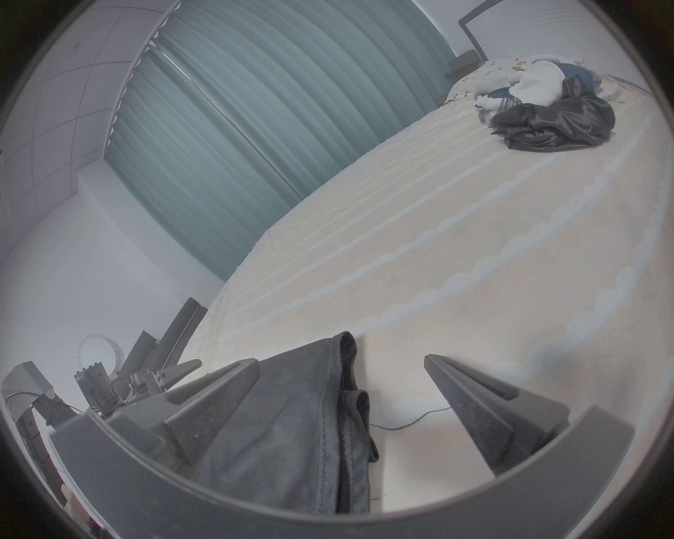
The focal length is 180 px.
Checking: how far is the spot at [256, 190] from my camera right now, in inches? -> The spot at [256, 190] appears at a camera distance of 57.7 in.
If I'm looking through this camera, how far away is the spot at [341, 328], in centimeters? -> The distance between the lens and the spot at [341, 328] is 17.9 cm.
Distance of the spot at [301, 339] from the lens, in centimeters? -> The camera is separated from the spot at [301, 339] by 20.8 cm.
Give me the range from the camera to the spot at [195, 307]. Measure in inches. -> From the viewpoint of this photo, the spot at [195, 307] is 71.3 in away.
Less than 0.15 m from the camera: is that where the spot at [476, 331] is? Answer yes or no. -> Yes.
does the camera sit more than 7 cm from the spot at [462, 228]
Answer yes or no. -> Yes.
